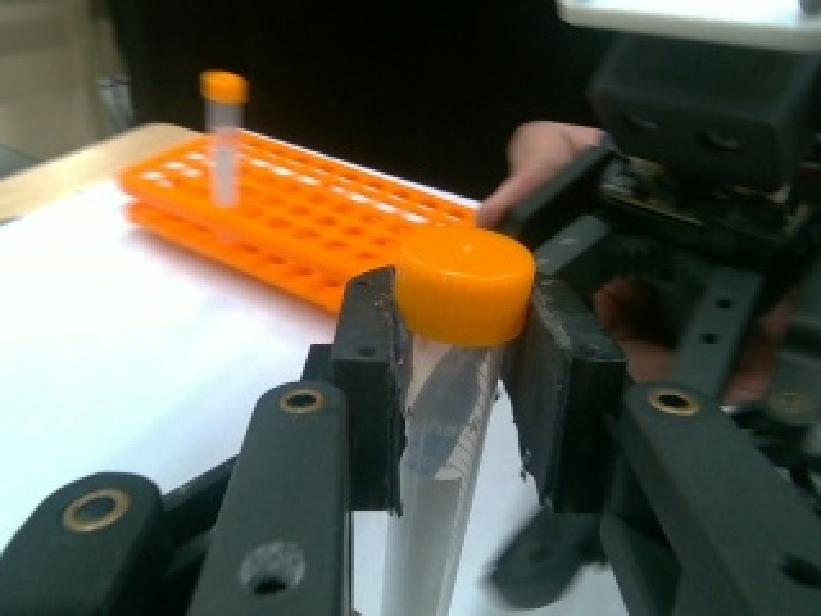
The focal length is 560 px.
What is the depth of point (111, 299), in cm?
35.4
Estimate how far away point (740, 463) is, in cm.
6.0
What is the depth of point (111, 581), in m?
0.050
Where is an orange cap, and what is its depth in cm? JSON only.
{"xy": [465, 268], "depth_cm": 9.0}
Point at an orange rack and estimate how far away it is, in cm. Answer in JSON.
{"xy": [321, 219], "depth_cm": 37.4}
